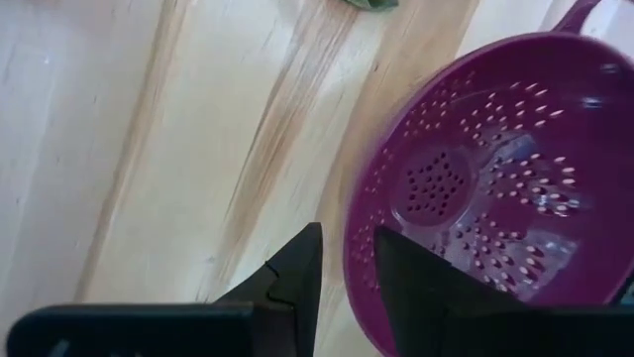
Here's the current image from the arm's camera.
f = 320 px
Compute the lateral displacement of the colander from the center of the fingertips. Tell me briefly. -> Roughly 0.088 meters to the right for the colander.
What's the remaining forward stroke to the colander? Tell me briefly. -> Roughly 0.070 meters ahead of the tips.
